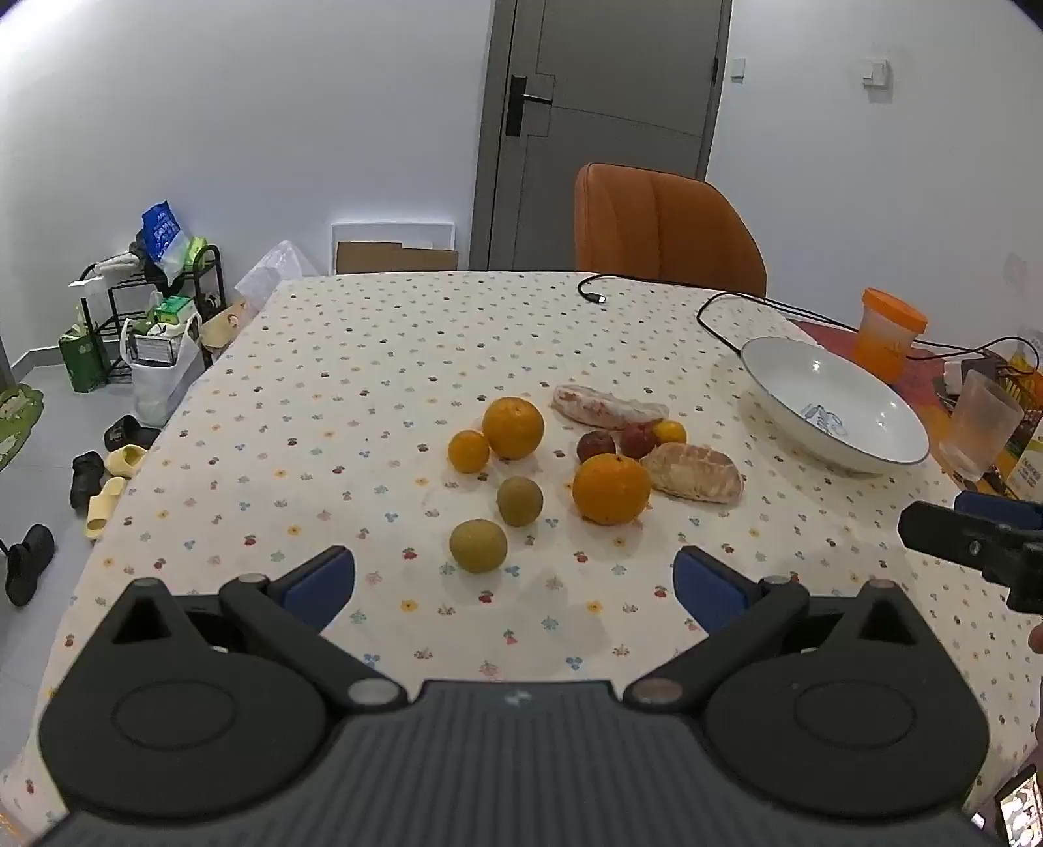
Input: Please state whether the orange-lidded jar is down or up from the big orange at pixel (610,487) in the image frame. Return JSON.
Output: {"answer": "up"}
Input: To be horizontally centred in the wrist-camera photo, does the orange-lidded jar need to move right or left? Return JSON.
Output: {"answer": "left"}
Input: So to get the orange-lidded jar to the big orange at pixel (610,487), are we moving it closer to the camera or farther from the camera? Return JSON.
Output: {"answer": "closer"}
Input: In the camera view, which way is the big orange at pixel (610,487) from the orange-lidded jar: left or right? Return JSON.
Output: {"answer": "left"}
